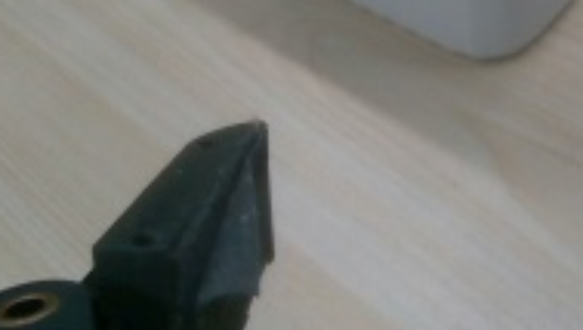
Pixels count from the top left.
How far is point column 134, row 161 from where the picture was taken?

roughly 24.9cm

If you measured from the camera, would point column 32, row 313 or point column 380, row 282 be closer?

point column 32, row 313

Would you say point column 100, row 81 or point column 371, row 165 is farther from the camera?

point column 100, row 81

Give me the range from the camera to point column 1, row 87.

roughly 28.9cm

